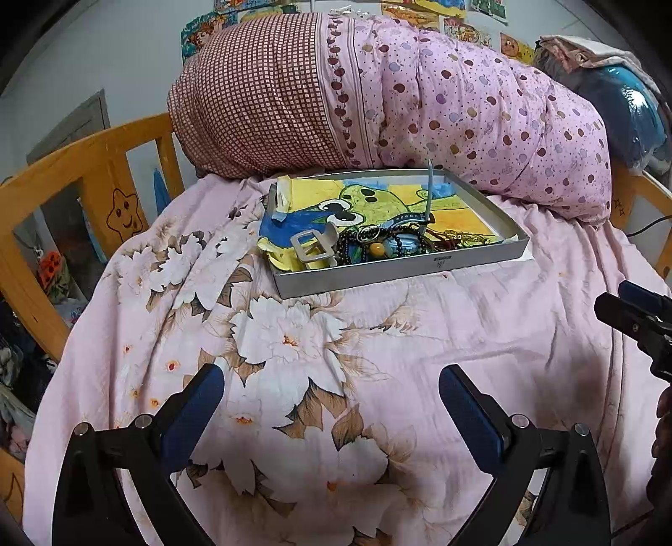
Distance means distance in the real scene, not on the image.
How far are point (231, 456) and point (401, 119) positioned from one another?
1.718ft

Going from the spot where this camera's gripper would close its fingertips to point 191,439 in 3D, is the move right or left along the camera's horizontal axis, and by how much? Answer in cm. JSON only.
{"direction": "left", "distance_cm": 4.7}

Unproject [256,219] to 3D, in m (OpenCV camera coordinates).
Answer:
(-0.121, -0.117, 0.393)

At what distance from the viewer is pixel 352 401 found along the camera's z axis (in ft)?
0.58

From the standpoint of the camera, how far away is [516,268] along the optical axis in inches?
11.21

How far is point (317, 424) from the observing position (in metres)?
0.16

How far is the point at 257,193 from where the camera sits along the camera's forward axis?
17.99 inches

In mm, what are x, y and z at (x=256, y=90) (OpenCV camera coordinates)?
(-132, -352, 336)

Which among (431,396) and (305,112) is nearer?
(431,396)

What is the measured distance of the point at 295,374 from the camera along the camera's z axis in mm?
193

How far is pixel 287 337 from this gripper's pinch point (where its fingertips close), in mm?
98

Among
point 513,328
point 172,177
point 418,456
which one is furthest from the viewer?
point 172,177

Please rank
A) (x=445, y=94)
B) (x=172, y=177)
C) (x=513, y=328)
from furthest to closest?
(x=172, y=177) > (x=445, y=94) > (x=513, y=328)

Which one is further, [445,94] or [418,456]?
[445,94]

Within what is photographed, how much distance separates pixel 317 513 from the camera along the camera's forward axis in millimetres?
116

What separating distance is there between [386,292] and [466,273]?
10.9 cm

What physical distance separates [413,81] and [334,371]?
461 mm

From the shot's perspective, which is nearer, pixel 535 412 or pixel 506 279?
pixel 535 412

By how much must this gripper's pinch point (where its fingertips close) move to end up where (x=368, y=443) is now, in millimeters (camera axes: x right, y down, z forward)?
(25, 67, 20)

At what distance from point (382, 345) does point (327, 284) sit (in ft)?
0.29

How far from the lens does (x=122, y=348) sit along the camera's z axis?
0.20 m

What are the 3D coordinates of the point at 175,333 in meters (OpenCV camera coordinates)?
(-0.149, 0.039, 0.213)

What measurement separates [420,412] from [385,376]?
0.04 m

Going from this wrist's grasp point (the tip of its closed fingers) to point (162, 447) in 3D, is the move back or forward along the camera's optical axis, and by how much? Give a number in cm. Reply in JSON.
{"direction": "back", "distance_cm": 7.9}

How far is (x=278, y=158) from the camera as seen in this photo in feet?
1.51

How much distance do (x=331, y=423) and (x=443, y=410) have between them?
0.08m

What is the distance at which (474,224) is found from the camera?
0.36m
